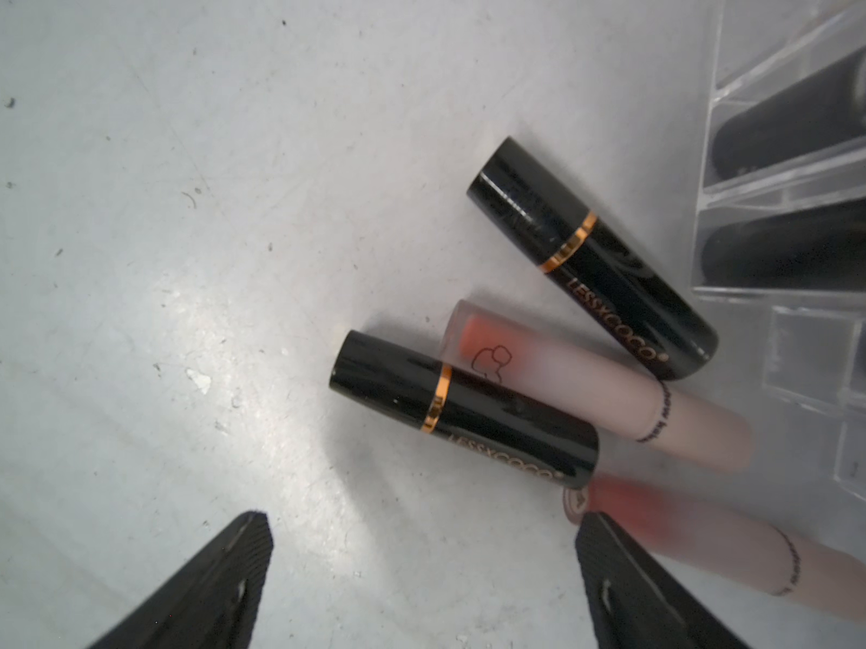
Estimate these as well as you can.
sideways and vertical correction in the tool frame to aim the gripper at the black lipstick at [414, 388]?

The alignment correction needed for the black lipstick at [414, 388] in the gripper's frame is 4 millimeters left and 28 millimeters up.

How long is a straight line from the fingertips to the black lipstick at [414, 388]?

The black lipstick at [414, 388] sits 35 millimeters from the gripper's fingertips.

